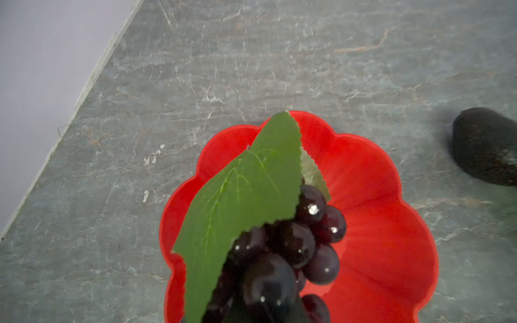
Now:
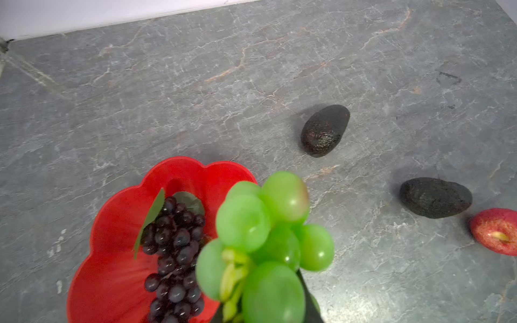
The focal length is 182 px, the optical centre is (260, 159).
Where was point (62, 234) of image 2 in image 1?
[160, 148]
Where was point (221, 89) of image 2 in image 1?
[351, 64]
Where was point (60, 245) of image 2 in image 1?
[156, 157]
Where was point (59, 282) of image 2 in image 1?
[146, 191]
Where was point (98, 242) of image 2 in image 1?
[204, 168]
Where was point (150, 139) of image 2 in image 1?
[263, 90]
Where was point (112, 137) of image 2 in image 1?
[227, 76]
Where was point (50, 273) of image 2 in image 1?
[142, 179]
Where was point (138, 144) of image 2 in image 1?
[250, 91]
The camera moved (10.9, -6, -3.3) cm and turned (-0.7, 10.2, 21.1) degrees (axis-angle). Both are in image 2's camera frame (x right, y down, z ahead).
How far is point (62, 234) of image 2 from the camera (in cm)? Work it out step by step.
Same point in image 1: (160, 148)
Lens distortion: small
Corrected for the turn = (160, 148) rotated by (0.7, -10.2, -21.1) degrees = (116, 192)
Parallax in x = 116 − 62 = 54 px
Pixels from centre = 116 − 260 = -144 px
Depth = (focal length × move right − pixels from centre × move ahead) ÷ parallax = (182 × 10.9 − (-144) × (-3.3)) ÷ 54 = (1983.8 − 475.2) ÷ 54 = 1508.6 ÷ 54 = 27.9 cm
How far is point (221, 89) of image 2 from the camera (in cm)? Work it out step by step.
Same point in image 1: (351, 64)
Lens distortion: small, but non-square pixels can throw off triangulation
Depth ≈ 34.9 cm
